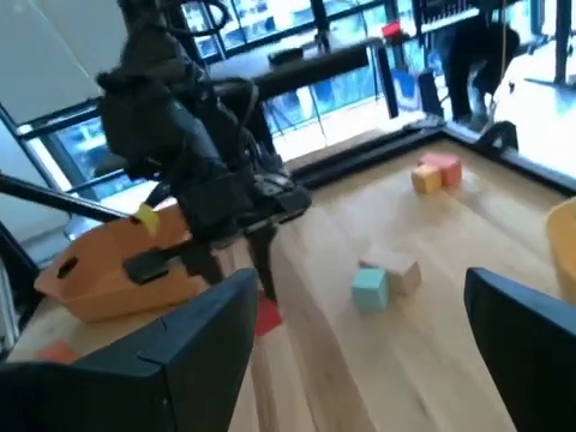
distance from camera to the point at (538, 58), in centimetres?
322.8 cm
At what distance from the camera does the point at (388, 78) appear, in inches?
99.0 in
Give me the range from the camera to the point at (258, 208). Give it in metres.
0.386 m
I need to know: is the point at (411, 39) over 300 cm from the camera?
No
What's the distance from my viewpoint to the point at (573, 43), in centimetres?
303.2 cm
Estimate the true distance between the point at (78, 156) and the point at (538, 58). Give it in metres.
3.874 m
